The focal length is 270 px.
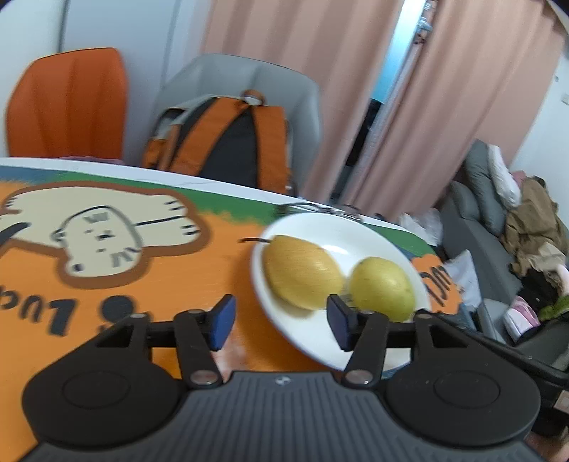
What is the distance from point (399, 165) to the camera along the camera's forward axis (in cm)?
156.4

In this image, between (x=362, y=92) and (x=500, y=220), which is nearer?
(x=362, y=92)

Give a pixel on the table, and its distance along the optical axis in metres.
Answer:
[219,186], 0.388 metres

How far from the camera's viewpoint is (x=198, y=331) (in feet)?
0.28

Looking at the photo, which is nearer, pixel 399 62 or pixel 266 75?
pixel 266 75

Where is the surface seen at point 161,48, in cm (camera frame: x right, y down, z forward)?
(-41.4, -65.0, 67.1)

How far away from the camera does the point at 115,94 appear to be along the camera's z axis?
641mm

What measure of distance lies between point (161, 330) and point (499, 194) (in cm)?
212.2

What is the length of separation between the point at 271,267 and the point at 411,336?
0.532 feet

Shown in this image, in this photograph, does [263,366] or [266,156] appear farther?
[266,156]

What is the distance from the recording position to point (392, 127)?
53.85 inches

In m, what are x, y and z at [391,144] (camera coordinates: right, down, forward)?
(0.669, -0.566, 1.449)

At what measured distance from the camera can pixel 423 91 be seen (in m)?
1.21

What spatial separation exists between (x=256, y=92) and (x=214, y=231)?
0.42 meters

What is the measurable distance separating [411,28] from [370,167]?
37.43 inches

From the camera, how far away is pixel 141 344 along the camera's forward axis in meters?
0.07

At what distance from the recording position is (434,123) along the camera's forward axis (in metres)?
1.35

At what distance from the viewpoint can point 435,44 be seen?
0.99 m
